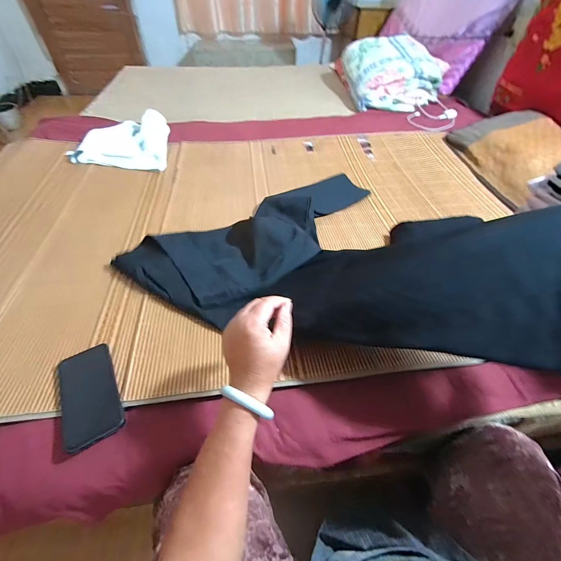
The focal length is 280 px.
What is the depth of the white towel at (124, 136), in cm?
100.0
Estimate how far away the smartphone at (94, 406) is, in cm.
44.3
